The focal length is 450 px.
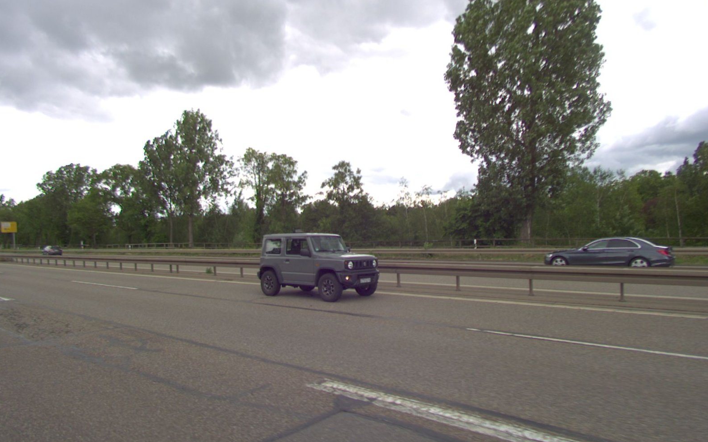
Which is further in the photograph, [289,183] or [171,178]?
[171,178]

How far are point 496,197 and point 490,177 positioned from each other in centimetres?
156

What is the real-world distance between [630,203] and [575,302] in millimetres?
29635

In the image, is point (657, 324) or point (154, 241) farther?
point (154, 241)

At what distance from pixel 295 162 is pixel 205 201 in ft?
89.7

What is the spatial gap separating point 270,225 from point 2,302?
1812 inches

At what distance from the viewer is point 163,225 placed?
73058mm

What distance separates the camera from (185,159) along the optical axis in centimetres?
6085

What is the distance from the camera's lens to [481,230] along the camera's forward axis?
34.6 meters

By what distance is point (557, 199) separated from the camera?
32488 mm

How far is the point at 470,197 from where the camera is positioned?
4389cm

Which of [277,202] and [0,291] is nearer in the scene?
[0,291]

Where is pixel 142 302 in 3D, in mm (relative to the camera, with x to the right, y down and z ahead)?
(-5299, 1997, 11004)

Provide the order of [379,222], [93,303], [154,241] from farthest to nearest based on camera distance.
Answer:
[154,241] → [379,222] → [93,303]

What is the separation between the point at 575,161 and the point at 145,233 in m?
64.1

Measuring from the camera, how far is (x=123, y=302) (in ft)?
36.3

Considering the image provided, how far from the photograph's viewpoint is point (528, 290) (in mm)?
12447

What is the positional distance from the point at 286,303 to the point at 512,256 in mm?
20976

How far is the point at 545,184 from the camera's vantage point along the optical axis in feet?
101

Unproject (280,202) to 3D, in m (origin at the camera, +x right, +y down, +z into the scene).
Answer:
(-9.01, -2.19, 54.30)

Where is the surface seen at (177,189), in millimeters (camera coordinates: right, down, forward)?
(-26397, -4608, 66618)

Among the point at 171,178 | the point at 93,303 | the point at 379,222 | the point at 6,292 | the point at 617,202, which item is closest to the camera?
the point at 93,303

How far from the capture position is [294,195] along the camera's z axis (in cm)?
5124
